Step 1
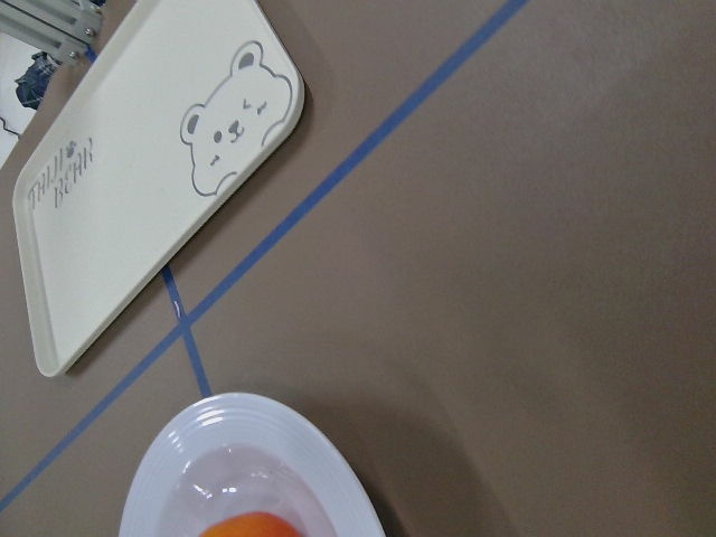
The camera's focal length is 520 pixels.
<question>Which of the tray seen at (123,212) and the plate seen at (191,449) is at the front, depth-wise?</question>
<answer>the plate</answer>
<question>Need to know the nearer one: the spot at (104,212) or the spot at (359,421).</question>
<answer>the spot at (359,421)</answer>
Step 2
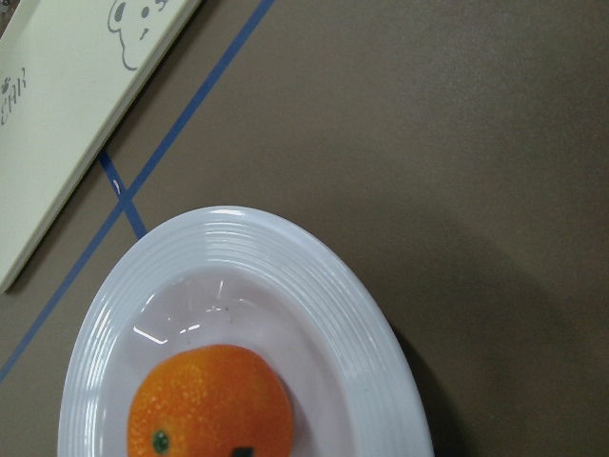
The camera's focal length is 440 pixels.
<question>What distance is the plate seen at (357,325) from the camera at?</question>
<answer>around 6 inches</answer>
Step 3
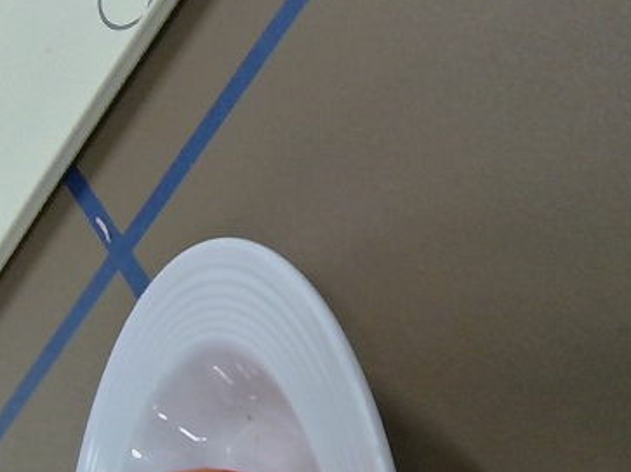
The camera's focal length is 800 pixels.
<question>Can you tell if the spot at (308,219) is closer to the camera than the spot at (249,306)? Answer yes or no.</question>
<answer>no</answer>
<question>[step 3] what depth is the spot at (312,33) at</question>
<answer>around 12 inches</answer>
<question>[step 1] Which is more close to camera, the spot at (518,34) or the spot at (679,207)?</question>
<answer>the spot at (679,207)</answer>
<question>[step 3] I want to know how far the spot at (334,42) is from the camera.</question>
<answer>around 11 inches</answer>
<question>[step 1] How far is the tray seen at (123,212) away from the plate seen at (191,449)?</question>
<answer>around 10 inches</answer>
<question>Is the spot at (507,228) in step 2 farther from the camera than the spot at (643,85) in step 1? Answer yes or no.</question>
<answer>no</answer>
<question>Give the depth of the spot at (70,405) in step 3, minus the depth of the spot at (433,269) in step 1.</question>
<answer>2 inches</answer>
